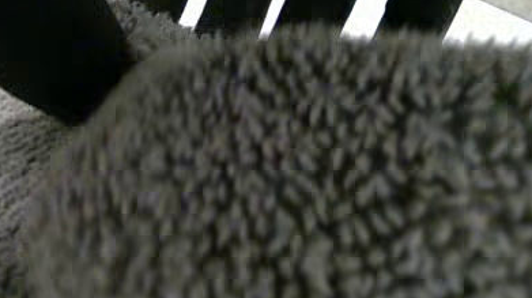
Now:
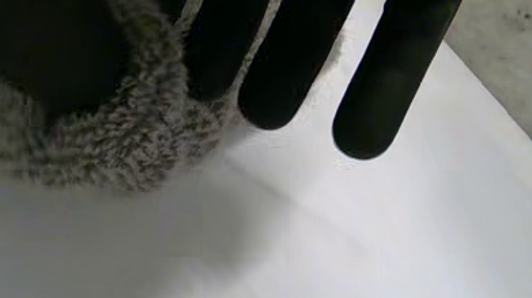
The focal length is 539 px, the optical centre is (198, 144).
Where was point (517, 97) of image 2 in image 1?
out of view
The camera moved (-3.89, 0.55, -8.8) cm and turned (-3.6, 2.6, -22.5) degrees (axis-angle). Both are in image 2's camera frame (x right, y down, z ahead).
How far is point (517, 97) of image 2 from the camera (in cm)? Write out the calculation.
Same point in image 1: out of view, so can't triangulate
Depth by eye ≈ 58.6 cm
